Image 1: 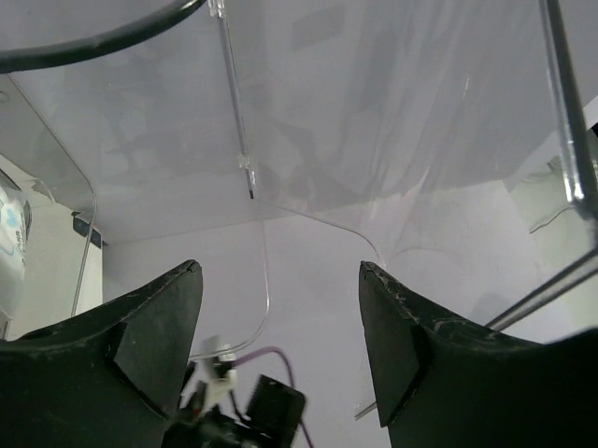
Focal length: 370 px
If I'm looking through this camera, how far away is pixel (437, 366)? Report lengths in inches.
2.6 in
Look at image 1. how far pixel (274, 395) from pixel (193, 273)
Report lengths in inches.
14.3 in
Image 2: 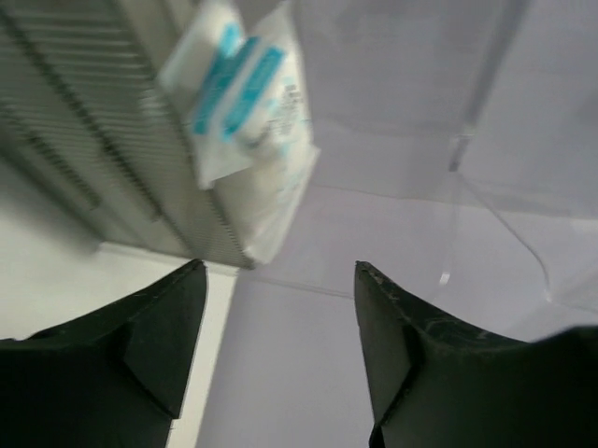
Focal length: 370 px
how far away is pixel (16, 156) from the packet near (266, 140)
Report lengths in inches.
7.1 in
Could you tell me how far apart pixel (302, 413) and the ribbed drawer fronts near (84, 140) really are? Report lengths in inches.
26.8 in
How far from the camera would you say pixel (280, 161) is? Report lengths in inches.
8.6 in
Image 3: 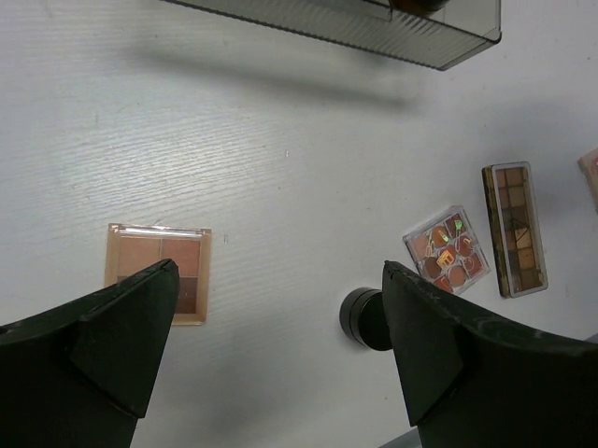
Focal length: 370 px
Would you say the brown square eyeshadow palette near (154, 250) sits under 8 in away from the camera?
no
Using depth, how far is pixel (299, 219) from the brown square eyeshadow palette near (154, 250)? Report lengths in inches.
4.4 in
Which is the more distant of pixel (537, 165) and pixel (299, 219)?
pixel (537, 165)
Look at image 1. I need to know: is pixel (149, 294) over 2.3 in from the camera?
yes
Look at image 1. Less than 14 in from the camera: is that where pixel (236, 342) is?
no
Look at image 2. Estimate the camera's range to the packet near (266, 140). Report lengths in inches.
7.8 in
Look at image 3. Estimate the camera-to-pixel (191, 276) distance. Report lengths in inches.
10.3 in
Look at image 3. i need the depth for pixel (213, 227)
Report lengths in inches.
10.7 in
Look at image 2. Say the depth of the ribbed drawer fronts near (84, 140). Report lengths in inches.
8.1 in
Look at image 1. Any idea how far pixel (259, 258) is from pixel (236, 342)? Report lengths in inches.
7.4 in
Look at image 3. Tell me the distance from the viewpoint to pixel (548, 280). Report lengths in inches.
14.9 in
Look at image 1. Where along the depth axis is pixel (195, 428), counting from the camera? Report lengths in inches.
15.3 in
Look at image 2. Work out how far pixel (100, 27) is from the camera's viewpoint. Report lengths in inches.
5.4 in
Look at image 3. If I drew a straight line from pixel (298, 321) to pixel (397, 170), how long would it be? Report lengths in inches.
6.2 in
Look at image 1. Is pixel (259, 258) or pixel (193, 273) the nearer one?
pixel (193, 273)
